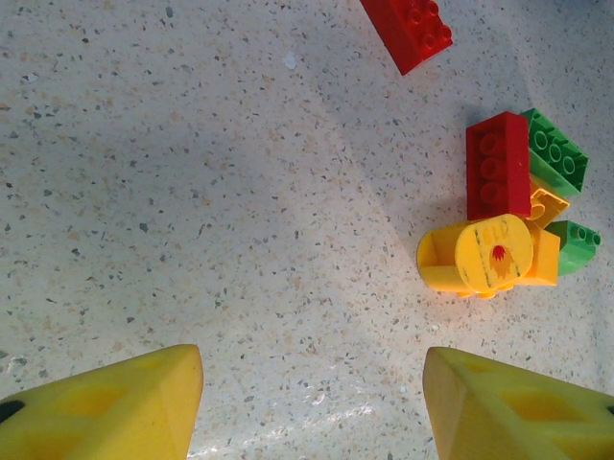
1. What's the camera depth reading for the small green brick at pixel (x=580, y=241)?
0.245m, roughly.
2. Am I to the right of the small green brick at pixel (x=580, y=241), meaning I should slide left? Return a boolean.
false
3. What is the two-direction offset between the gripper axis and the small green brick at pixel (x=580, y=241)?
You'd move 0.178m right and 0.046m down.
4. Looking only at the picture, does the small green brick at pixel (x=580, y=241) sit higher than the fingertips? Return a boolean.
True.
